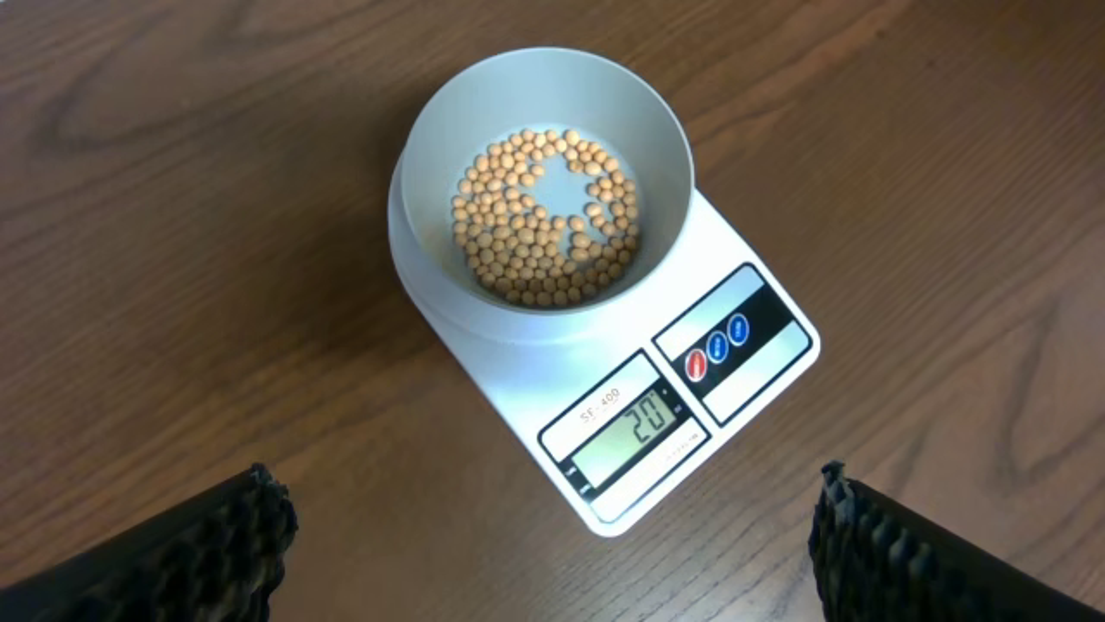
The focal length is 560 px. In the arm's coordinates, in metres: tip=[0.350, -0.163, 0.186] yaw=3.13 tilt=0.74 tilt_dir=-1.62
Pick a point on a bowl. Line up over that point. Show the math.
Bowl: at (543, 88)
Where the gripper would land: (542, 487)
Gap right in the picture ≈ -0.003 m
Gap up in the picture ≈ 0.177 m
Picture right, in the arm's axes = (cos(yaw), sin(yaw)) = (cos(3.13), sin(3.13)) = (-1.000, 0.012)
Picture up, in the arm's axes = (-sin(yaw), cos(yaw)) = (-0.012, -1.000)
Move = gap right × picture right + gap up × picture up = -0.003 × (-1.000, 0.012) + 0.177 × (-0.012, -1.000) = (0.001, -0.177) m
New position = tip + move = (0.350, -0.163) + (0.001, -0.177) = (0.351, -0.340) m
Distance to move = √(0.001² + (-0.177)²) = 0.177 m
Lined up before moving (within 0.02 m)? 0.177 ≥ 0.02, so no
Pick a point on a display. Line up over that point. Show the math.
Display: at (639, 425)
Where the gripper would land: (542, 487)
Gap right in the picture ≈ 0.047 m
Gap up in the picture ≈ 0.029 m
Picture right, in the arm's axes = (cos(yaw), sin(yaw)) = (cos(3.13), sin(3.13)) = (-1.000, 0.012)
Picture up, in the arm's axes = (-sin(yaw), cos(yaw)) = (-0.012, -1.000)
Move = gap right × picture right + gap up × picture up = 0.047 × (-1.000, 0.012) + 0.029 × (-0.012, -1.000) = (-0.047, -0.028) m
New position = tip + move = (0.350, -0.163) + (-0.047, -0.028) = (0.303, -0.191) m
Distance to move = √((-0.047)² + (-0.028)²) = 0.055 m
Lined up before moving (within 0.02 m)? 0.055 ≥ 0.02, so no
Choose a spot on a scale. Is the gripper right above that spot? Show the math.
Scale: at (624, 382)
Where the gripper would land: (542, 487)
Gap right in the picture ≈ 0.038 m
Gap up in the picture ≈ 0.049 m
Picture right, in the arm's axes = (cos(yaw), sin(yaw)) = (cos(3.13), sin(3.13)) = (-1.000, 0.012)
Picture up, in the arm's axes = (-sin(yaw), cos(yaw)) = (-0.012, -1.000)
Move = gap right × picture right + gap up × picture up = 0.038 × (-1.000, 0.012) + 0.049 × (-0.012, -1.000) = (-0.039, -0.049) m
New position = tip + move = (0.350, -0.163) + (-0.039, -0.049) = (0.311, -0.212) m
Distance to move = √((-0.039)² + (-0.049)²) = 0.063 m
Lined up (within 0.02 m)? 0.063 ≥ 0.02, so no
